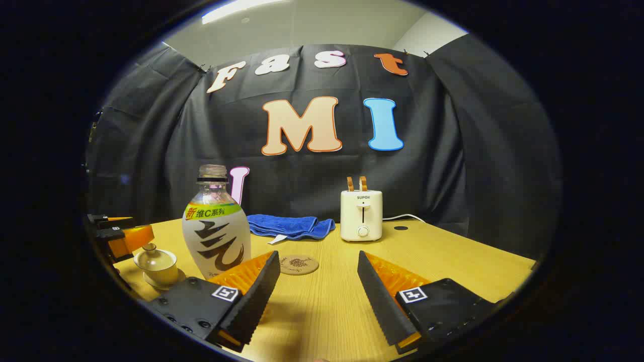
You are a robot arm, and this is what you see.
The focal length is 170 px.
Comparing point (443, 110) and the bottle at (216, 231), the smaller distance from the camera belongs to the bottle at (216, 231).
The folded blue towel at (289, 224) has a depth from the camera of 0.480 m.
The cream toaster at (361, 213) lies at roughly 0.347 m from the camera.
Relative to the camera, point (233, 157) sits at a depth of 0.620 m.
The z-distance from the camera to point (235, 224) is 0.106 m.
